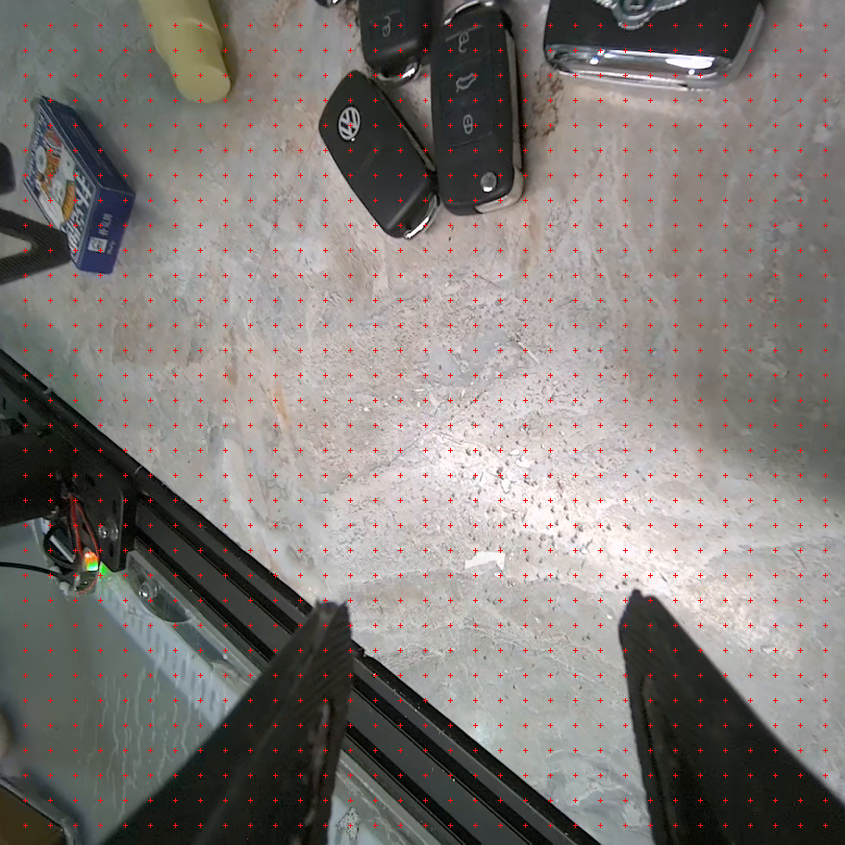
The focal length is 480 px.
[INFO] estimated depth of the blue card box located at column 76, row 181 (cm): 30.8
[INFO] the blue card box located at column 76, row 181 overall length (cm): 10.8
